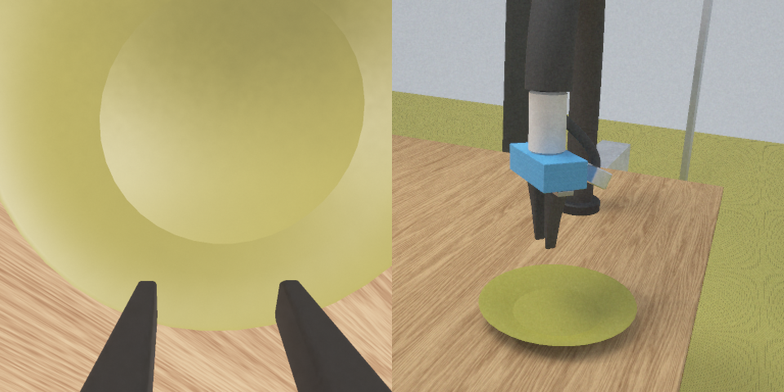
Question: What's the camera depth reading for the point at (256, 35)? Measure in centimeters. Leave out the unit.
Answer: 15.3

Question: Is the point at (360, 292) farther from the camera than the plate at pixel (216, 144)?
Answer: Yep

Question: Estimate depth: the point at (160, 358). Measure in centimeters. Leave out the unit.
Answer: 23.4

Question: what is distance of the point at (179, 77) to the camera
Measure in centimeters. Leave out the unit.
Answer: 15.7

